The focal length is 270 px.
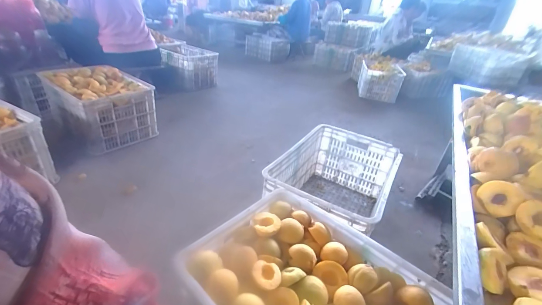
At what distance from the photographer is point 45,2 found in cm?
166.4

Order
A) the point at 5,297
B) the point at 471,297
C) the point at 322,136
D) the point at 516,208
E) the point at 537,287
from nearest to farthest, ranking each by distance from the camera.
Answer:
the point at 5,297 → the point at 471,297 → the point at 537,287 → the point at 516,208 → the point at 322,136

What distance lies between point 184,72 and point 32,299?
201.9cm

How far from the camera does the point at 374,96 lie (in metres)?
2.542

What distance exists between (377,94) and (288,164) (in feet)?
6.389

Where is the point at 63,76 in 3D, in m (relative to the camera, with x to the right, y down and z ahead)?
(-1.019, -0.372, 1.312)

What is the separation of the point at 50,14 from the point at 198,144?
1253 millimetres

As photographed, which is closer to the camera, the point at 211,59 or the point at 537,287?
the point at 537,287

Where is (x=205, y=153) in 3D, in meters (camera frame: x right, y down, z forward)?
(-0.337, 0.006, 1.381)

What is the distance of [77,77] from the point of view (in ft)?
4.378

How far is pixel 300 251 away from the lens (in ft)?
1.924

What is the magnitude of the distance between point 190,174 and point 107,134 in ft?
1.437

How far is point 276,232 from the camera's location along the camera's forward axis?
63.5 centimetres

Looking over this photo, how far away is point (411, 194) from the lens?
1283 millimetres

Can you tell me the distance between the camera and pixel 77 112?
1.147 metres

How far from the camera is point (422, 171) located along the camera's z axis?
1469mm

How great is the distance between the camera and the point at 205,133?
1559 mm

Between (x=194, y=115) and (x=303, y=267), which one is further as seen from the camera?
(x=194, y=115)

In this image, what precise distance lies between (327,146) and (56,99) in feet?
4.141

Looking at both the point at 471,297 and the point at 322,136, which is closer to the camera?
the point at 471,297

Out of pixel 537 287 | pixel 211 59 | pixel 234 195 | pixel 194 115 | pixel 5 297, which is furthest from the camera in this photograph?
pixel 211 59

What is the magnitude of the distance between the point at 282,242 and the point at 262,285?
0.137 meters

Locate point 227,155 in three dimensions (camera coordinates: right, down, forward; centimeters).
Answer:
(-22.8, 1.5, 138.6)
